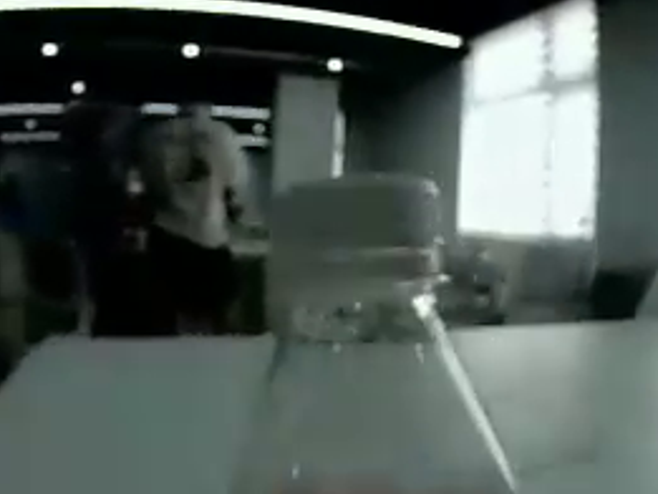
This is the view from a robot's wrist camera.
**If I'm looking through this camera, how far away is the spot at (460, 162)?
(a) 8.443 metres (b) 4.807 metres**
(b) 4.807 metres

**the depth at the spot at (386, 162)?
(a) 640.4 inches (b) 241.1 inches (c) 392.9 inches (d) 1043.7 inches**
(b) 241.1 inches

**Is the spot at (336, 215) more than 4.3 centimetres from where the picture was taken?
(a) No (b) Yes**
(b) Yes

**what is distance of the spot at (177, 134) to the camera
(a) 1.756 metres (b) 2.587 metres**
(b) 2.587 metres

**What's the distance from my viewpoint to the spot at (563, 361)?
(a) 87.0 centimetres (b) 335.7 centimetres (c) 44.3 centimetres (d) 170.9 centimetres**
(a) 87.0 centimetres

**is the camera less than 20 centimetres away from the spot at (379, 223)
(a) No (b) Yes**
(b) Yes

